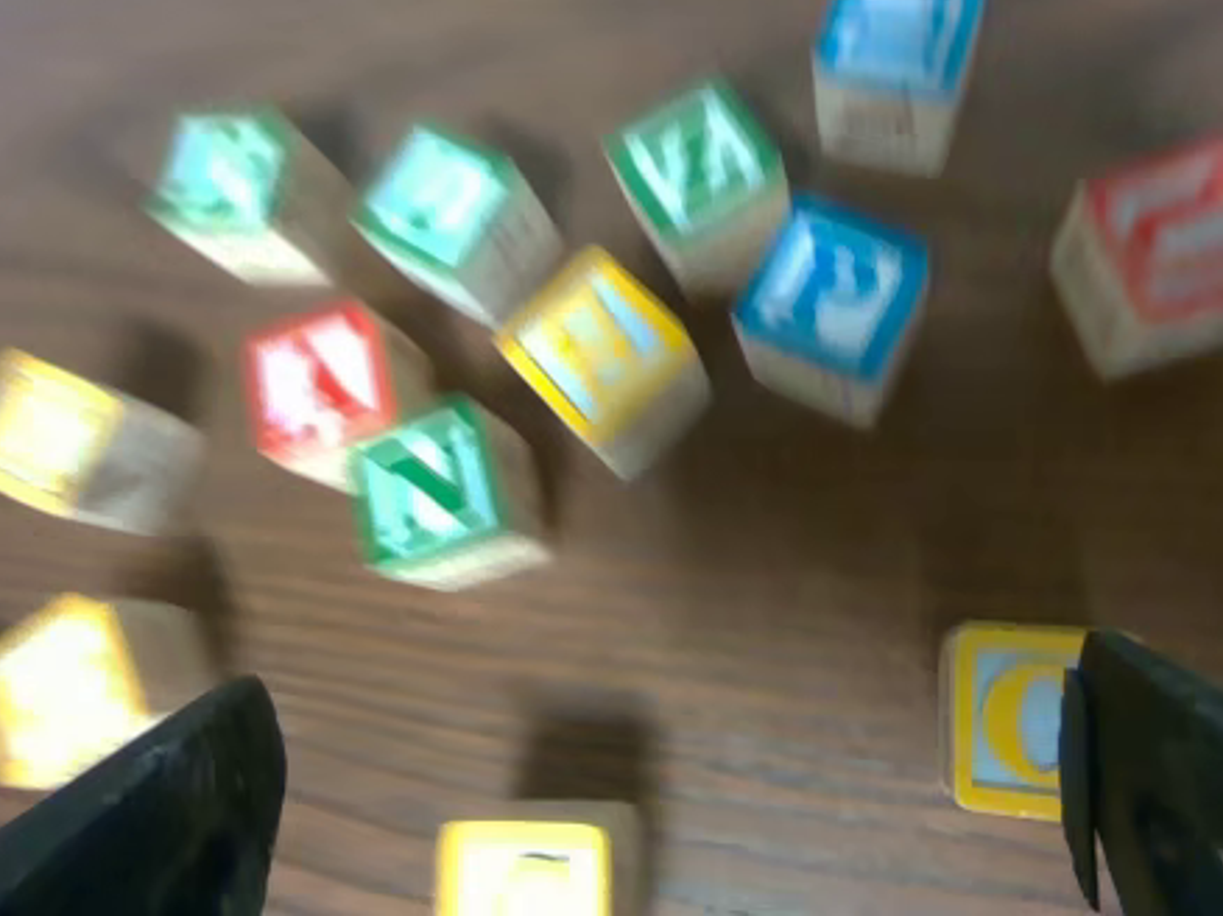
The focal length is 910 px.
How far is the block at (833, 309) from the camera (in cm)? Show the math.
Actual size ≈ 3.2 cm
Endpoints: (758, 276), (909, 343)
Size in pixels = √((909 - 758)² + (343 - 276)²) = 165 px
Depth = focal length · actual size / size in pixels = 910 · 3.2 / 165 = 17.6 cm
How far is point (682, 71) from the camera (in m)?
0.237
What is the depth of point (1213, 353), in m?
0.189
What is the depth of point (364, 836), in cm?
19.8
